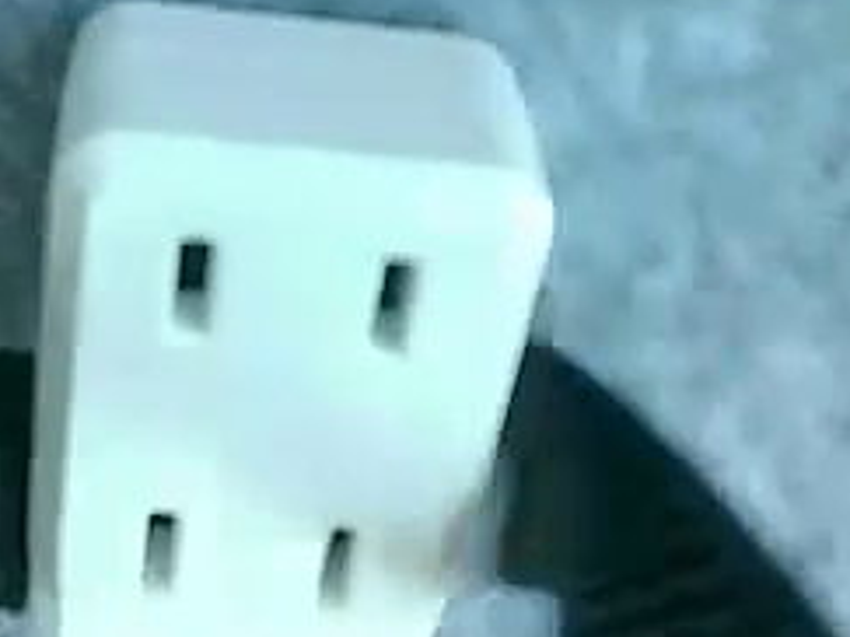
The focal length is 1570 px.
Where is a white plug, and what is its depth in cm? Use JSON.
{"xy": [295, 229], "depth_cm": 8.9}
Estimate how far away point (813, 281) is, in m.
0.115
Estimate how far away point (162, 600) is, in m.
0.106
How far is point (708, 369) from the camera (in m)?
0.119
